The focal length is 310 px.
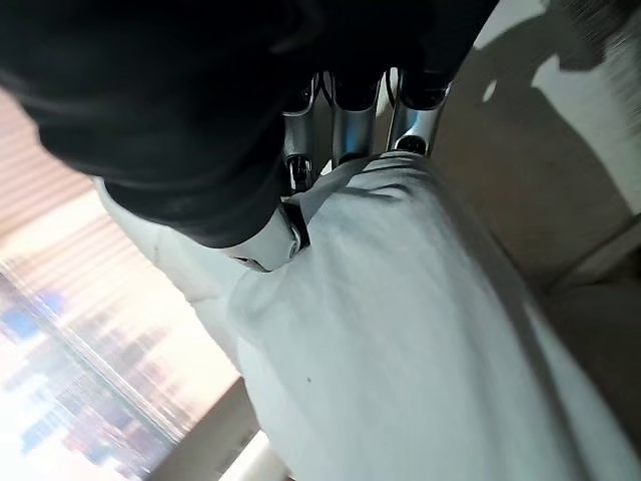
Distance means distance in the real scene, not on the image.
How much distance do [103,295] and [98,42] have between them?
1279 mm

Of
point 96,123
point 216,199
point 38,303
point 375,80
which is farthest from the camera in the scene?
point 38,303

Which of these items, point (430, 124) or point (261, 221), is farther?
point (430, 124)

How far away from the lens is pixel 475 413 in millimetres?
85

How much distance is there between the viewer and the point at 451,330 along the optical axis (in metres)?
0.096

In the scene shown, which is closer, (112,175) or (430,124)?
(112,175)

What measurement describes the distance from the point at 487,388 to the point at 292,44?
9.7 cm

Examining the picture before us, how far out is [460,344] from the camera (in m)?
0.091

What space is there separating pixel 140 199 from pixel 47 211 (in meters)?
1.242

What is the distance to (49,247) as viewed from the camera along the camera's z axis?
3.379 ft

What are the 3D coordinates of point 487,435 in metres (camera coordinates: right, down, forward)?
(0.052, 0.051, 0.090)

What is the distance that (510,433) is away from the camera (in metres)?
0.090

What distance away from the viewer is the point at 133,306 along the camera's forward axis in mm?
1175

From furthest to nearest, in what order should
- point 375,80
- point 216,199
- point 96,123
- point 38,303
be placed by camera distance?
point 38,303 → point 375,80 → point 216,199 → point 96,123

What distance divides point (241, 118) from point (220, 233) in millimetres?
31

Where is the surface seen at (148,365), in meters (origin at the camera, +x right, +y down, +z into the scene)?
(-0.586, 0.410, 1.190)

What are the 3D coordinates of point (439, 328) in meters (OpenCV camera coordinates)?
(0.042, 0.023, 0.098)

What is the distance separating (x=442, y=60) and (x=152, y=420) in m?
1.407

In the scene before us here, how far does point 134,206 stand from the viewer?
75 millimetres

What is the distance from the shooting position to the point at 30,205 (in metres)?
0.996

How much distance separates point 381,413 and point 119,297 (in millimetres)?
1263

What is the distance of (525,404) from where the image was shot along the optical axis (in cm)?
8.7
